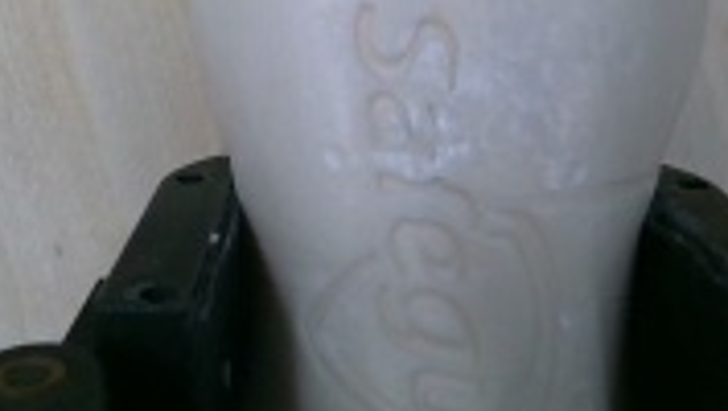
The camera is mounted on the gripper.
Which is closer: pixel 10,240, pixel 709,223?
Answer:
Pixel 709,223.
Could you estimate how far the white soap bar at 450,236 is from the camera? No need to be exact. Spell it out.
Answer:
Seventy millimetres.
how far away is pixel 347,285 from the camera in this shot
No need to be exact. Spell it out.
Answer:
Seventy-two millimetres.
Please compute the straight-line distance between the white soap bar at 450,236 and pixel 347,285. No need to be exact. Spell it out.
Answer:
Nine millimetres.
I need the actual distance from pixel 417,244 to pixel 384,219, not the on-screen one. No need to be exact. Spell it out.
Answer:
Three millimetres.
Estimate the distance between the camera and pixel 326,117. No need to be exact. Spell it out.
Answer:
Seventy millimetres.
Roughly how far is pixel 326,117 from pixel 224,244 in the actual scene? No need to be exact. Spell it out.
Answer:
Seventeen millimetres.
What depth would a depth sensor at the camera report for pixel 384,219? No need to be exact. Spell it out.
Answer:
Seventy-one millimetres.
